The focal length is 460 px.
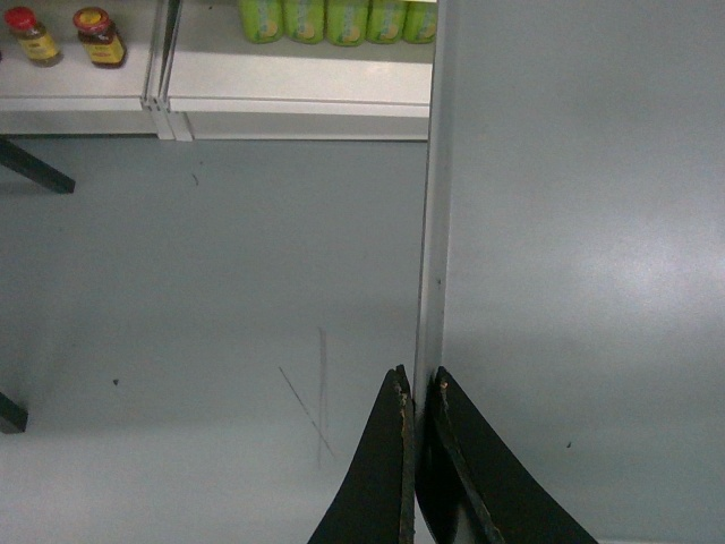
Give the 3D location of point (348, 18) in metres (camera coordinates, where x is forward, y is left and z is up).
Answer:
(1.023, 0.051, 0.592)

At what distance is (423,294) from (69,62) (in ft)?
4.001

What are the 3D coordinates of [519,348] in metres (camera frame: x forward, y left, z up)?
(0.108, -0.035, -0.015)

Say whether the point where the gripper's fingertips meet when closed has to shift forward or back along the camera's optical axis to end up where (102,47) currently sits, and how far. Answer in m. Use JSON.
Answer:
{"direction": "forward", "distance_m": 0.856}

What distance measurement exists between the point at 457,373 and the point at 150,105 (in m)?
1.129

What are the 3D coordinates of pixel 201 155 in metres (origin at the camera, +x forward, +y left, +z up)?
(1.139, 0.421, 0.316)

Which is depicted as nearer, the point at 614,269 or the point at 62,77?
the point at 614,269

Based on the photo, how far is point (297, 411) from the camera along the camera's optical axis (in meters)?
0.907

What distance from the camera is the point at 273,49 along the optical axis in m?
1.078

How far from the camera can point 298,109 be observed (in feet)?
3.386

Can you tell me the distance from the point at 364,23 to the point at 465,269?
3.633ft

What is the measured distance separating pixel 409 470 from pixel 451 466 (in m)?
0.013

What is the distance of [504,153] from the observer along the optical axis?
0.115 meters

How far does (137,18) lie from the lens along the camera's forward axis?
1.069 m

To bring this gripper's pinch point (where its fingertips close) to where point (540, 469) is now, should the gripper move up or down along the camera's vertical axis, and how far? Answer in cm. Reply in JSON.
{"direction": "down", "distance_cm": 2.0}

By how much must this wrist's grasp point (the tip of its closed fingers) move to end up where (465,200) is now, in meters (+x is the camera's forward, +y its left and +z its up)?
(0.012, -0.014, 0.043)

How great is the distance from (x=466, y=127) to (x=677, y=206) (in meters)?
0.058

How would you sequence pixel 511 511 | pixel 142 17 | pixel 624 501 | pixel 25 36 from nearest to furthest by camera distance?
1. pixel 511 511
2. pixel 624 501
3. pixel 25 36
4. pixel 142 17

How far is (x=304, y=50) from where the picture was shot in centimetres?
108.6

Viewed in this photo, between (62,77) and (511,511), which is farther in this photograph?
(62,77)

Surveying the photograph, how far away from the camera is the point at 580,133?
0.117 metres

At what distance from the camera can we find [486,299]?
10.8 cm

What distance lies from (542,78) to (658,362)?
0.253 feet

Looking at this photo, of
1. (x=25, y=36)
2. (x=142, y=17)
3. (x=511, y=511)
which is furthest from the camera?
(x=142, y=17)

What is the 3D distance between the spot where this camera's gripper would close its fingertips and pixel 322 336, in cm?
88.3

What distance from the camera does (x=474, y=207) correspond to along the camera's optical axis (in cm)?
11.2

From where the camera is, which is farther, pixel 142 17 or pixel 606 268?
pixel 142 17
